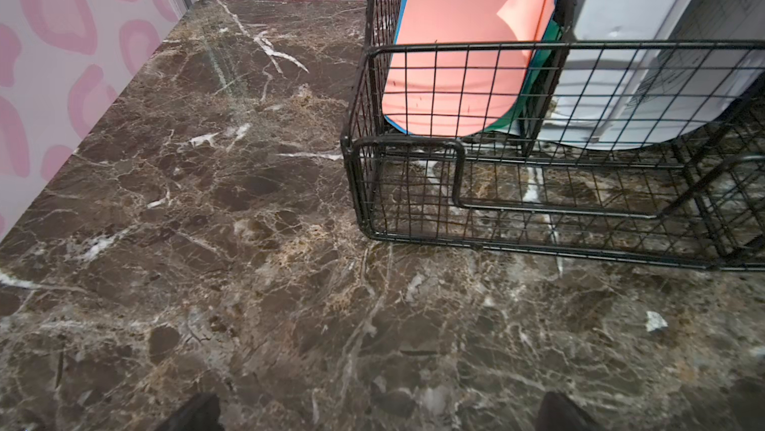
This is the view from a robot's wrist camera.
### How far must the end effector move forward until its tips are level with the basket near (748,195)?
4.6 in

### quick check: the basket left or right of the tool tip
Right

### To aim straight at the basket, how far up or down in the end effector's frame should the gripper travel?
Up 0.4 in

